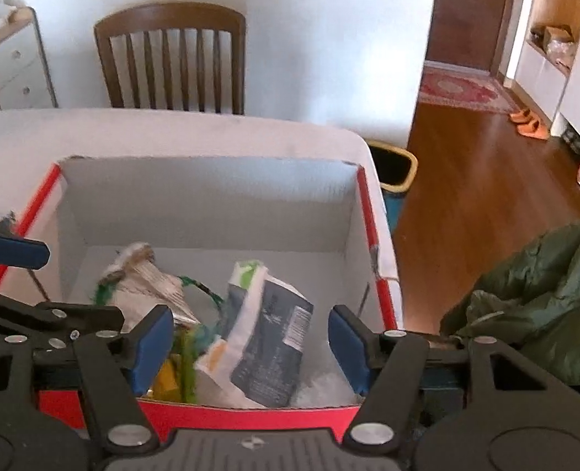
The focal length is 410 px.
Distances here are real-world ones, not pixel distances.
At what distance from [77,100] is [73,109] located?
33.64 inches

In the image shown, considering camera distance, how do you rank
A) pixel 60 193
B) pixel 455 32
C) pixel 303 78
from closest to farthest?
pixel 60 193 → pixel 303 78 → pixel 455 32

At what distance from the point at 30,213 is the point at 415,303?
1225 mm

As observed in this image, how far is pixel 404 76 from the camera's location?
1223 mm

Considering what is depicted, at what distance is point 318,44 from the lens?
1.168 m

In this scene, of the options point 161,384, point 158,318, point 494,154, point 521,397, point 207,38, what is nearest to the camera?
point 521,397

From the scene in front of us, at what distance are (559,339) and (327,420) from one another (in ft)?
1.569

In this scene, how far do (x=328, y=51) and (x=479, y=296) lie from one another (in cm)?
85.3

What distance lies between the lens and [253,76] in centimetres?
125.4

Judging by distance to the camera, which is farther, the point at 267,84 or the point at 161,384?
the point at 267,84

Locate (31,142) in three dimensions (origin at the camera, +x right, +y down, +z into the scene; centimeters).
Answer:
(-40.2, -14.4, 54.4)

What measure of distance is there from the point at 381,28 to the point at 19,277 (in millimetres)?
1176

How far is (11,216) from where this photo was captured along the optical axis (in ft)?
1.328

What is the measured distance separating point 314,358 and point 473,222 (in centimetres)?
146.3

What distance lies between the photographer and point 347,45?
3.815ft

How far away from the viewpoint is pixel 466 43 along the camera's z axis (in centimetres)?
254.0

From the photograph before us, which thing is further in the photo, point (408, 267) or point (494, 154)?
point (494, 154)

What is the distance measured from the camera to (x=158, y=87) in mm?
1178

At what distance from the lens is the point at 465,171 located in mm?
1825

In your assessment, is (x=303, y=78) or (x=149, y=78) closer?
(x=149, y=78)

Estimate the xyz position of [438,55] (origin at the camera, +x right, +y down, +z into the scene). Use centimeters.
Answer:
(108.7, -126.0, 262.4)

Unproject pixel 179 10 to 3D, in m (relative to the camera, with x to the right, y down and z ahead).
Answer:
(-0.296, -0.622, 0.993)

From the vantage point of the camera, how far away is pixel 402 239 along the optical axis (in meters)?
1.510
